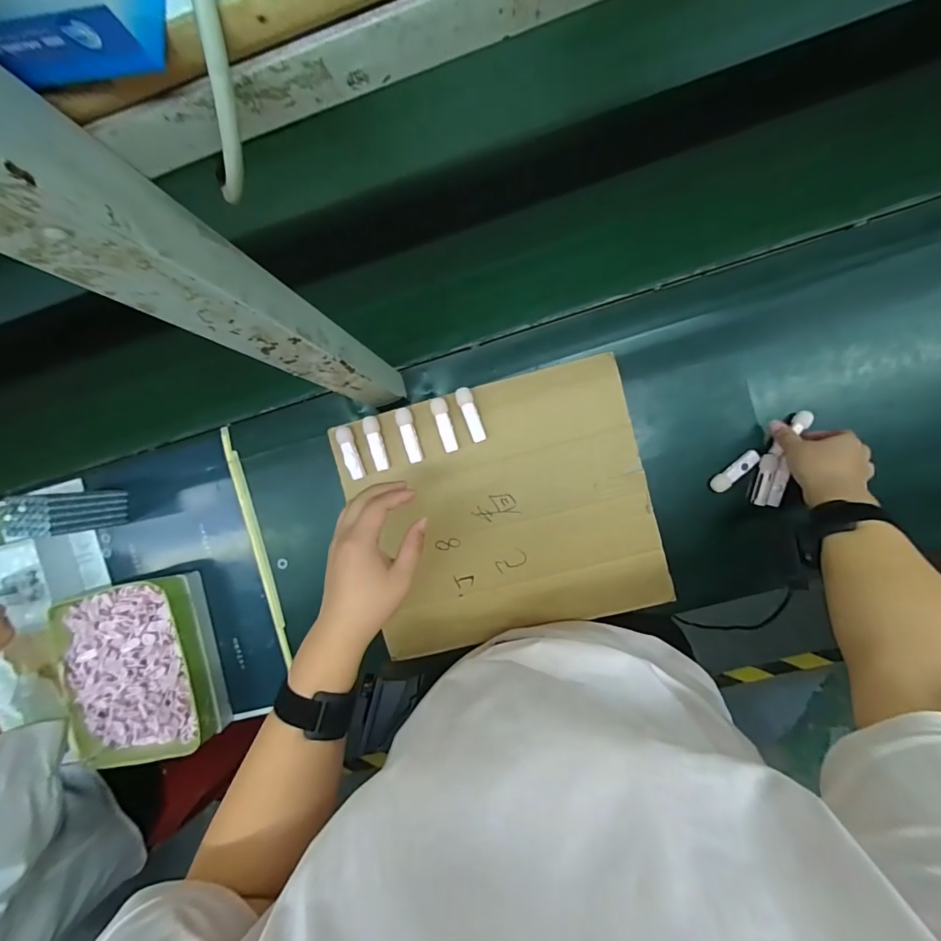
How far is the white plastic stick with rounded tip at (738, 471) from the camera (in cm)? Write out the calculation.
Opposite edges: (711, 490), (759, 453)
Actual size ≈ 7.6 cm
Apparent size = √((759 - 711)² + (490 - 453)²) = 61 px
Focal length ≈ 440 px
Depth = focal length · actual size / apparent size = 440 · 7.6 / 61 = 54.8 cm
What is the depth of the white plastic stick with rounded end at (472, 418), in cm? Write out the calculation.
Opposite edges: (461, 388), (479, 442)
Actual size ≈ 6.6 cm
Apparent size = √((479 - 461)² + (442 - 388)²) = 57 px
Depth = focal length · actual size / apparent size = 440 · 6.6 / 57 = 50.9 cm
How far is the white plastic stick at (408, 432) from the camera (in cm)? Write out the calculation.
Opposite edges: (400, 408), (418, 462)
Actual size ≈ 6.7 cm
Apparent size = √((418 - 400)² + (462 - 408)²) = 57 px
Depth = focal length · actual size / apparent size = 440 · 6.7 / 57 = 51.7 cm
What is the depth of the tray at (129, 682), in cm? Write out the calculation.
Opposite edges: (121, 584), (159, 761)
Actual size ≈ 25.0 cm
Apparent size = √((159 - 121)² + (761 - 584)²) = 181 px
Depth = focal length · actual size / apparent size = 440 · 25.0 / 181 = 60.8 cm
